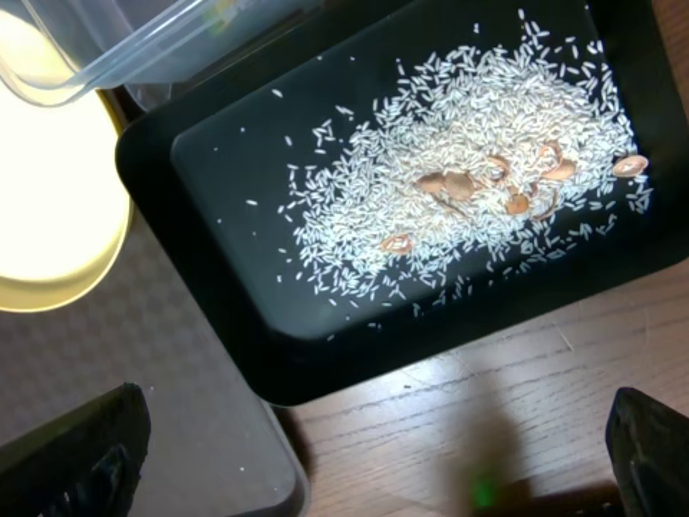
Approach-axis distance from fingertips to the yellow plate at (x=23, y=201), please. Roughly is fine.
In the gripper's forward direction, the gap from the tips to the yellow plate at (x=23, y=201) measures 22 centimeters.
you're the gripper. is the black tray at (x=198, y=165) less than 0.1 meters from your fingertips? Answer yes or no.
No
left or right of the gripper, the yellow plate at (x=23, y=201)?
The lateral correction needed for the yellow plate at (x=23, y=201) is to the left.
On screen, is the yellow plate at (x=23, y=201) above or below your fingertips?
In the photo, the yellow plate at (x=23, y=201) is above the fingertips.
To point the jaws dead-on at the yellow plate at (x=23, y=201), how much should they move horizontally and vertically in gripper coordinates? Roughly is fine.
To line the gripper up with the yellow plate at (x=23, y=201) in its own frame, it should move 23 centimeters left and 2 centimeters down.
